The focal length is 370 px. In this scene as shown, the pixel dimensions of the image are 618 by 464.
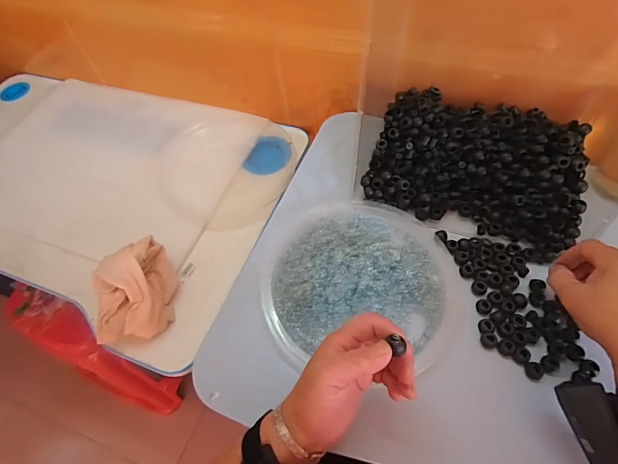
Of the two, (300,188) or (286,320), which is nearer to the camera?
(286,320)

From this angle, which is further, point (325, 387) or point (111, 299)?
point (111, 299)

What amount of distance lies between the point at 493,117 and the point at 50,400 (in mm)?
1720

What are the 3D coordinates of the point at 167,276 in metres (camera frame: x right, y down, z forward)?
(-0.205, 0.065, 0.543)

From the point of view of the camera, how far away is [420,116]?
1.702 ft

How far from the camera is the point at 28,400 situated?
1.389m

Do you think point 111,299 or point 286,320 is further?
point 111,299

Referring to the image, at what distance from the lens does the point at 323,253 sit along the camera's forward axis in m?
0.465

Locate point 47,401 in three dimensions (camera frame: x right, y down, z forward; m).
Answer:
(-0.984, 0.636, 1.410)

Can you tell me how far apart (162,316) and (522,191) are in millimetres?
508

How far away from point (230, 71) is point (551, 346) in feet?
2.067

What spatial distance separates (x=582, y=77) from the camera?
0.459m

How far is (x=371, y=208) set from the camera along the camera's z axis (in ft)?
1.703

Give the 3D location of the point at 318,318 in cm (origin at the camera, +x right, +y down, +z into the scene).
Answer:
(1.1, 10.1, 43.7)

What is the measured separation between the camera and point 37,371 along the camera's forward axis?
1433mm

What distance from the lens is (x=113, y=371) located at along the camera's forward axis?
868 millimetres

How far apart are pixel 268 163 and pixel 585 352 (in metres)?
0.536

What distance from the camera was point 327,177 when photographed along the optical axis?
22.66 inches

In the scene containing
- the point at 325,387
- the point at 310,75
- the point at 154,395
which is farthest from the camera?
the point at 154,395

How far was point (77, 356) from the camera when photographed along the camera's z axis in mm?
794

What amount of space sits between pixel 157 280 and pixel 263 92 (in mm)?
372

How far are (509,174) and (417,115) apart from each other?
144mm

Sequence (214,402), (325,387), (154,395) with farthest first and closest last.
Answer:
(154,395), (214,402), (325,387)
